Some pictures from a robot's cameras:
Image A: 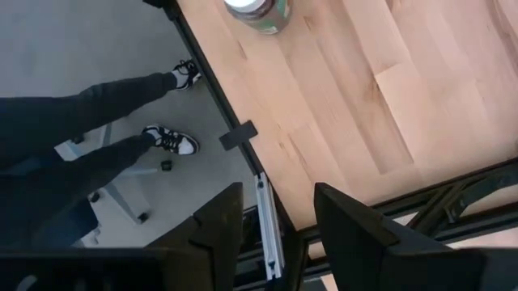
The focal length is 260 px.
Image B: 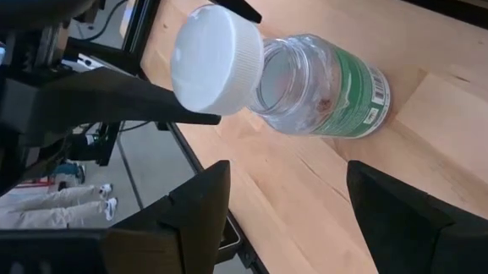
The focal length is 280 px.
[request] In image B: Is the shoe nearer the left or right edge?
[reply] left
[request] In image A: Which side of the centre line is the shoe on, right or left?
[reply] left
